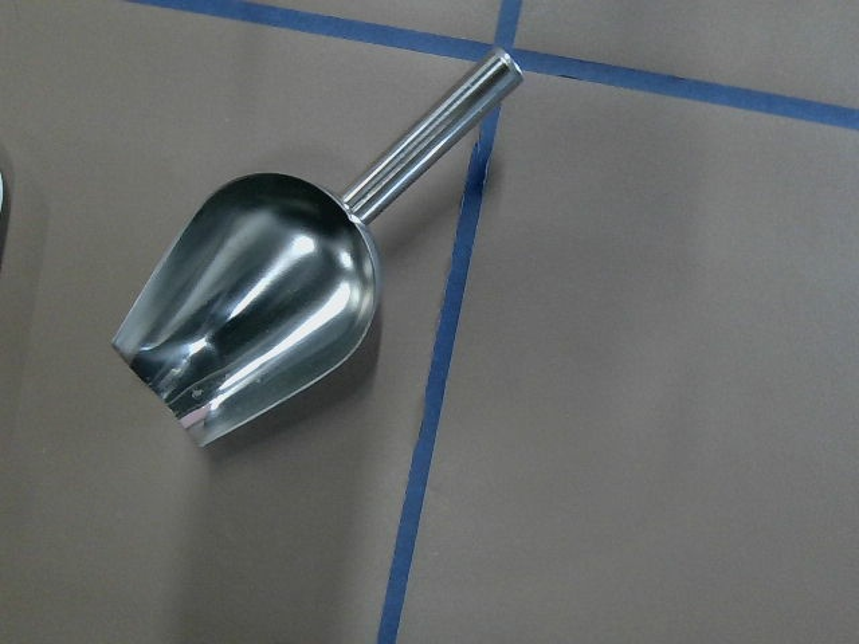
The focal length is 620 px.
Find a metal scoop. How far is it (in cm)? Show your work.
Position in the image: (257, 309)
Edges: (154, 393), (514, 61)
Size in the image = √((514 - 154)² + (393 - 61)²) = 490 px
Actual size ≈ 23.3 cm
Depth = focal length · actual size / size in the image = 620 · 23.3 / 490 = 29.5 cm
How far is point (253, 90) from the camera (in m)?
0.320
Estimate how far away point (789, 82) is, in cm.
30.9
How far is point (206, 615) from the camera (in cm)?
33.3
